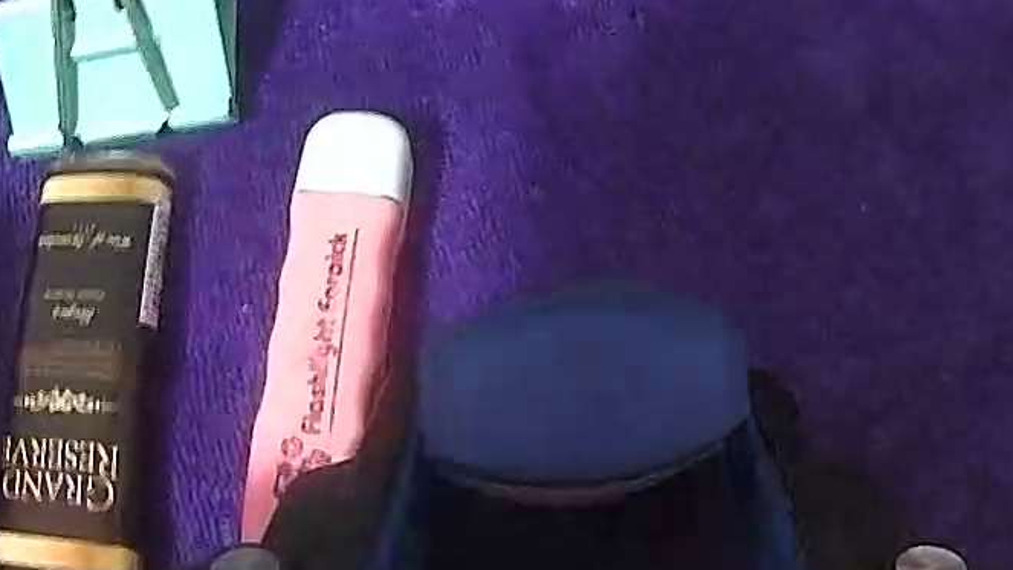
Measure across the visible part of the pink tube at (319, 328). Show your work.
True size ≈ 1.6 cm
Endpoints: (274, 321), (392, 341)
Apparent size = √((392 − 274)² + (341 − 321)²) = 120 px
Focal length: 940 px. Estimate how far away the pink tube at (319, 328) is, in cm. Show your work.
Depth = focal length × true size / apparent size = 940 × 1.6 / 120 = 12.5 cm
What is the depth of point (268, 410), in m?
0.11
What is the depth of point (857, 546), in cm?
8.2
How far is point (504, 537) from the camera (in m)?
0.12
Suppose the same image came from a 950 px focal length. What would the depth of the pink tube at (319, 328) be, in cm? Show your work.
Depth = focal length × true size / apparent size = 950 × 1.6 / 120 = 12.7 cm
